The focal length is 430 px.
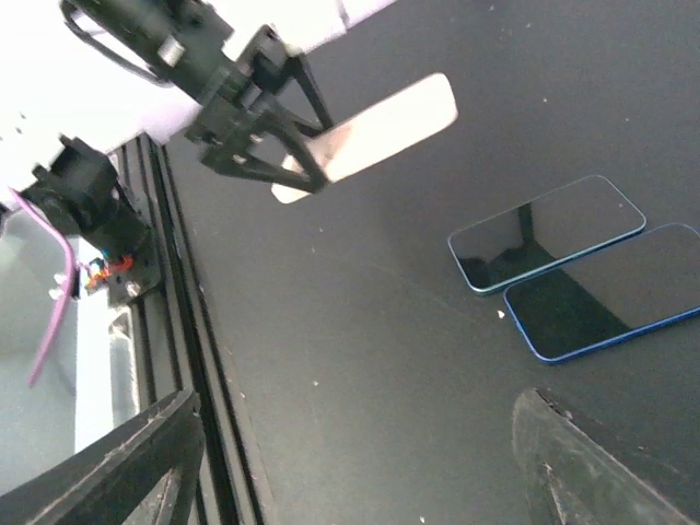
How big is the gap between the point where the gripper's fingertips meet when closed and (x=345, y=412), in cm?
25.5

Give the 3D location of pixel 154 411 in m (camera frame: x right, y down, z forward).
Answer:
(-0.036, 0.028, 0.081)

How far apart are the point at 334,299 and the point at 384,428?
131mm

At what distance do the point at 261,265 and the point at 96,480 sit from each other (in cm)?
41.1

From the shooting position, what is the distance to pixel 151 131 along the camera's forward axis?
30.14 inches

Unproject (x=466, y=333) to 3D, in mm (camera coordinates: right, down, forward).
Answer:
(96, 55, 341)

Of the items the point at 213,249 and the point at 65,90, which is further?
the point at 65,90

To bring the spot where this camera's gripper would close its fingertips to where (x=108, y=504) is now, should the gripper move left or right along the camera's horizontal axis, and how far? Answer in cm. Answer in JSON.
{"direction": "left", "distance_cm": 3.6}

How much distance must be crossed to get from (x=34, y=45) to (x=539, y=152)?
0.722 meters

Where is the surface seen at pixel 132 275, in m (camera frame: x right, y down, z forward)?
(-0.258, 0.014, 0.516)

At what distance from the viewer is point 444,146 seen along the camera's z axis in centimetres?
47.9

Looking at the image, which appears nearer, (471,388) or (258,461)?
(471,388)

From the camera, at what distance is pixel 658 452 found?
255 millimetres

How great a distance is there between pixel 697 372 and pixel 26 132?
598 millimetres

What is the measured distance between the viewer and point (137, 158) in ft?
2.359

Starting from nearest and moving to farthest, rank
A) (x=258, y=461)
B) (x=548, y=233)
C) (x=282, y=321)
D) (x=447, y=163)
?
(x=258, y=461), (x=548, y=233), (x=282, y=321), (x=447, y=163)

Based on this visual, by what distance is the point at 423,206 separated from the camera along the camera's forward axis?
1.434 ft

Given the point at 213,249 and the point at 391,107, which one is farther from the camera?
the point at 213,249

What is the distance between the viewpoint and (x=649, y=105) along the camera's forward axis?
412 millimetres

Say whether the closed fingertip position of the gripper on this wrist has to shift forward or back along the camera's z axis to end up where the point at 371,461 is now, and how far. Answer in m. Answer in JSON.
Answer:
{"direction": "forward", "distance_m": 0.213}

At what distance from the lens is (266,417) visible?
358mm

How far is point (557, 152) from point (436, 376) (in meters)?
0.256

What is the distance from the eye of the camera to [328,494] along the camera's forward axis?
30.5 cm

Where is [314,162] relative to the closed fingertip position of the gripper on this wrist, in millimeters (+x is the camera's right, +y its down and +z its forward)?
(-25, -105, 208)

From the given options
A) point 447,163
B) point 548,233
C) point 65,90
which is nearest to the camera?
point 548,233

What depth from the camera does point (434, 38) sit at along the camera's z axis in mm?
622

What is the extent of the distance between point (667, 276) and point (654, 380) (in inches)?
3.12
